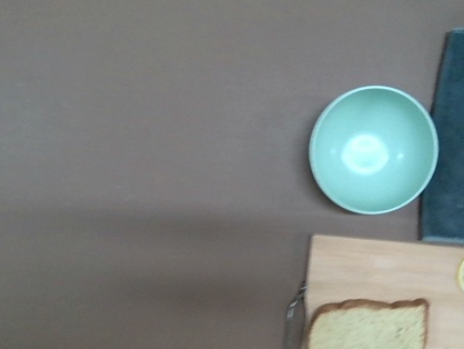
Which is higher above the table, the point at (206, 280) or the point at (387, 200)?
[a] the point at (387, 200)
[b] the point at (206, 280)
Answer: a
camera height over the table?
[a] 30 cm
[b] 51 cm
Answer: b
